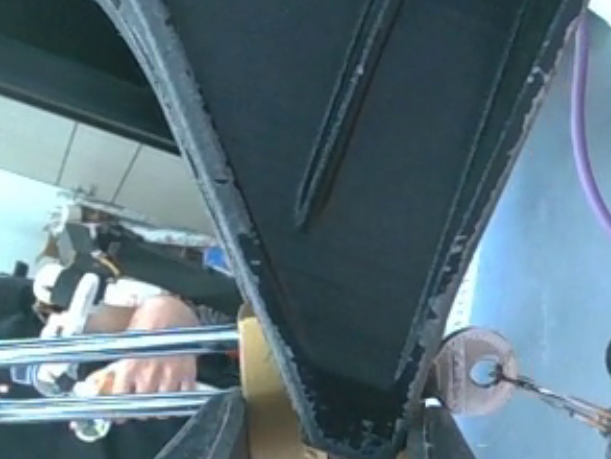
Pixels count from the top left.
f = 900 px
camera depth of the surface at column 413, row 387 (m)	0.130
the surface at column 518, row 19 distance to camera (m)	0.127
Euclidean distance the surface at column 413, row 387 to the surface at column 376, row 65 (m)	0.046
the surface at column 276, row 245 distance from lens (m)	0.127
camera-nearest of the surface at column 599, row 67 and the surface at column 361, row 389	surface at column 361, row 389
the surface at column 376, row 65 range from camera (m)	0.126
